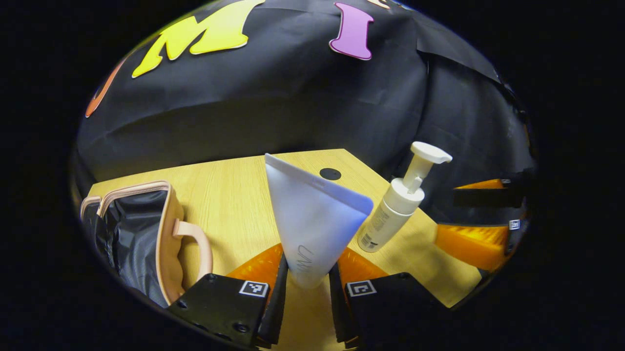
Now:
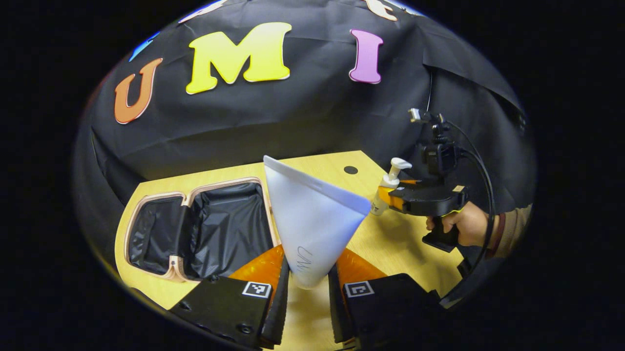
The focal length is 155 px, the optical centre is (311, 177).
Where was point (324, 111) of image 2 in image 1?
[291, 88]
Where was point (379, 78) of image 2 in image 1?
[369, 54]
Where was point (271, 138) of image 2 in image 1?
[216, 129]
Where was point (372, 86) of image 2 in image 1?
[360, 64]
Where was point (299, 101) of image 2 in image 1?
[255, 73]
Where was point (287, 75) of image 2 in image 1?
[244, 43]
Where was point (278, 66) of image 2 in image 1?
[235, 35]
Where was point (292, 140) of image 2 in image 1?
[242, 130]
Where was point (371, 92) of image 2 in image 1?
[359, 73]
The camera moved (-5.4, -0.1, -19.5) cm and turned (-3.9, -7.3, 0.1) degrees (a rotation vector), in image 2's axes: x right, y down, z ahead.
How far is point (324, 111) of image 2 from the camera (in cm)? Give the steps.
In image 1: (291, 88)
Lens distortion: too large to triangulate
Depth ≈ 49.2 cm
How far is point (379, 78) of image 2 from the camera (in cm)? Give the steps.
In image 1: (369, 54)
Lens distortion: too large to triangulate
Depth ≈ 43.2 cm
